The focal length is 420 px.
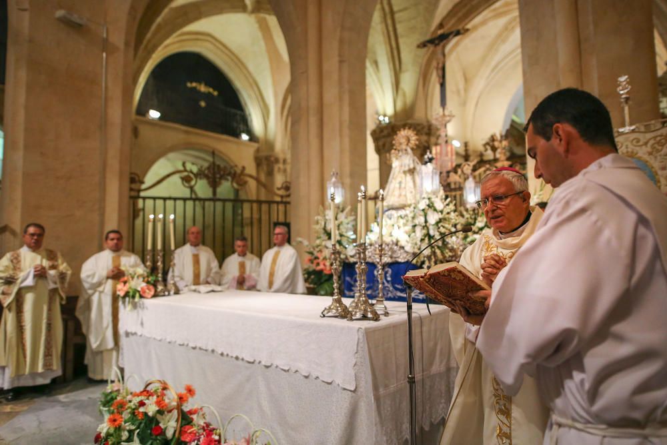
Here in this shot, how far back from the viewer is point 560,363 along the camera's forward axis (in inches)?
47.0

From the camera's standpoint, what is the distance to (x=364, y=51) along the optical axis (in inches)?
331

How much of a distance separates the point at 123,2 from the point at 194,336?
598cm

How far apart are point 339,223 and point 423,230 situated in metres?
1.40

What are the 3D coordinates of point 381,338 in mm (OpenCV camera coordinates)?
(281, 684, 2500)

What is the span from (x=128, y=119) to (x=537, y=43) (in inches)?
261

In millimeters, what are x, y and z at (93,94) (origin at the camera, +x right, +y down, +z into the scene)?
(-3721, -1982, 6562)

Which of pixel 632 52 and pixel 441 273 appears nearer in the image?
pixel 441 273

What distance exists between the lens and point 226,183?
54.3 feet

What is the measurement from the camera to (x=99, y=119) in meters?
6.60

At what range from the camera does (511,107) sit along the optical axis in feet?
65.0

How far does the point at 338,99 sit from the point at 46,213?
16.6 feet

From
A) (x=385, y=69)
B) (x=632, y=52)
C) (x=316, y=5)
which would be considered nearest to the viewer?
(x=632, y=52)

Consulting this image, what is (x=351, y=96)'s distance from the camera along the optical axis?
314 inches

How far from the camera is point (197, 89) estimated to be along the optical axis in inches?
607

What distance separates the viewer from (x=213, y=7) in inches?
517

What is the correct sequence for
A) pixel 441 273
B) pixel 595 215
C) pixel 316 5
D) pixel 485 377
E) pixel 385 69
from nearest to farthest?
pixel 595 215 < pixel 441 273 < pixel 485 377 < pixel 316 5 < pixel 385 69

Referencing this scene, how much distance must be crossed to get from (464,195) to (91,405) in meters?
7.16

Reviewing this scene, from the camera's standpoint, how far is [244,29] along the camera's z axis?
1521 centimetres

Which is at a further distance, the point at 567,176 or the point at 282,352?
the point at 282,352

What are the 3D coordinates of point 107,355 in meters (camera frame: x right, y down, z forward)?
(-2.99, 1.76, 5.59)

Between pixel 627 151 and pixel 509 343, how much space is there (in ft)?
12.9

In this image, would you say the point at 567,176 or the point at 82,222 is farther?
the point at 82,222
